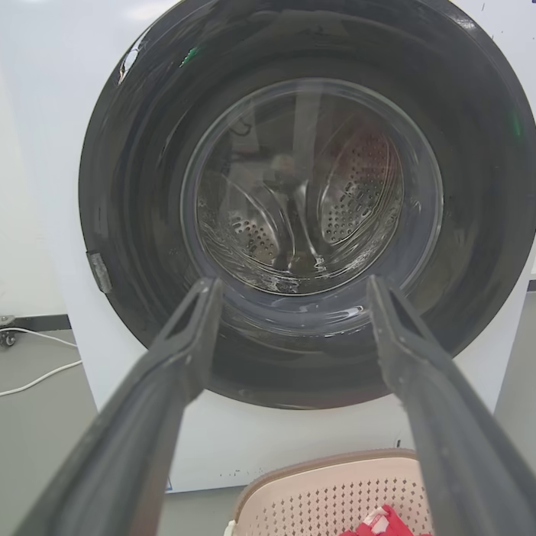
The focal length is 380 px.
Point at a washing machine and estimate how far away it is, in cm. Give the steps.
Position in the image: (285, 147)
Edges: (50, 245), (532, 245)
Size in pixels = 532 − 50 = 482 px
Real size ≈ 55.1 cm
Depth = focal length × real size ÷ size in pixels = 380 × 55.1 ÷ 482 = 43.4 cm
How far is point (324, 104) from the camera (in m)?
0.408
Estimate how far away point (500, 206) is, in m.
0.413
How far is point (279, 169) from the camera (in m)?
0.466
